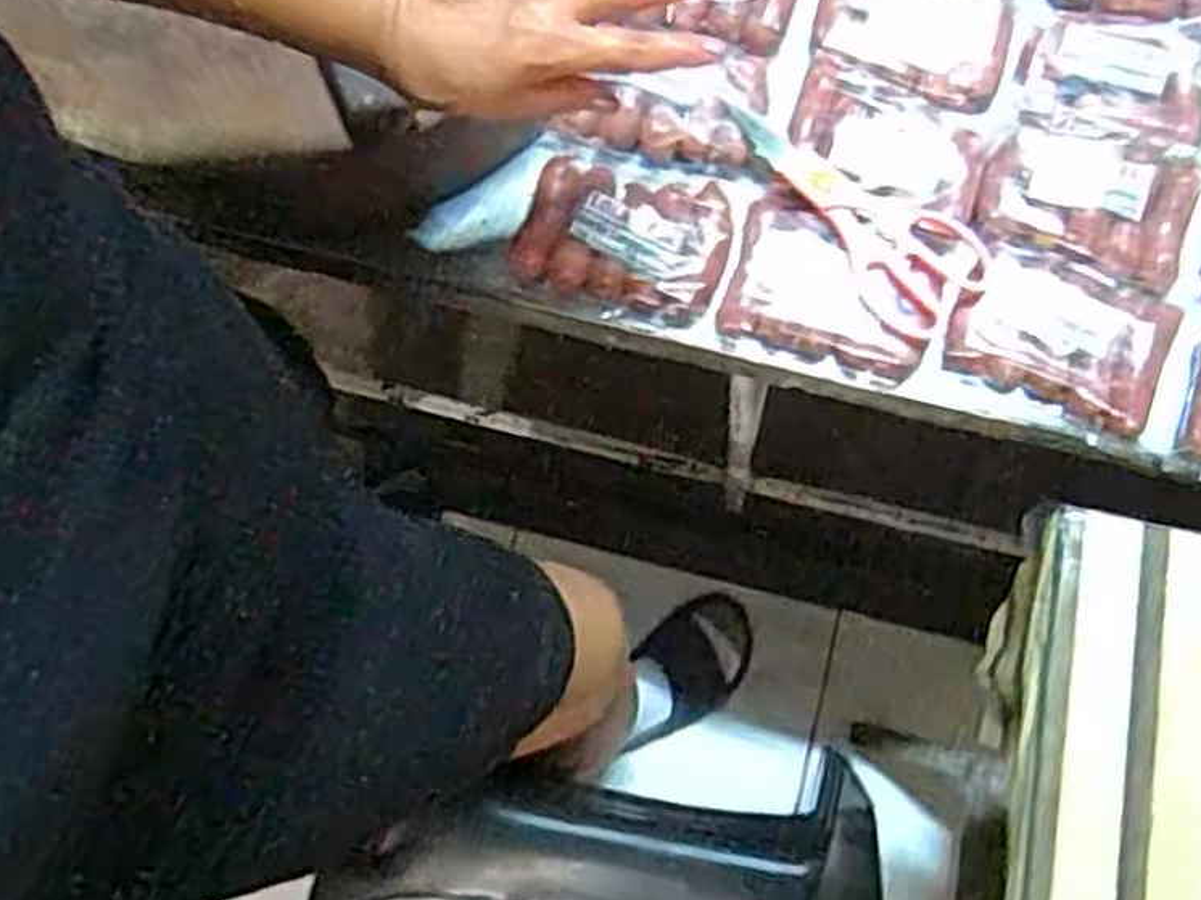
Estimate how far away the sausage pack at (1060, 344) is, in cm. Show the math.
Opposite edges: (956, 301), (1159, 380)
True size ≈ 13.4 cm
Apparent size = sqrt((1159 - 956)^2 + (380 - 301)^2) = 218 px
Focal length ≈ 1080 px
Distance from the camera = focal length * true size / apparent size = 1080 * 13.4 / 218 = 66.4 cm
